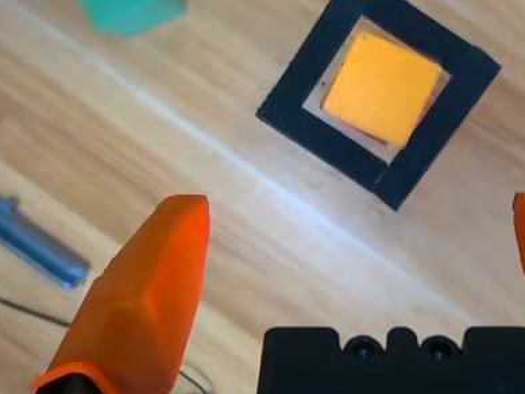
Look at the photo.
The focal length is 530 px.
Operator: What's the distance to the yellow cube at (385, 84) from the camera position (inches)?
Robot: 8.9 inches.
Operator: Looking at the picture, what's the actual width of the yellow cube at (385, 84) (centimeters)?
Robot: About 4.0 centimeters across.
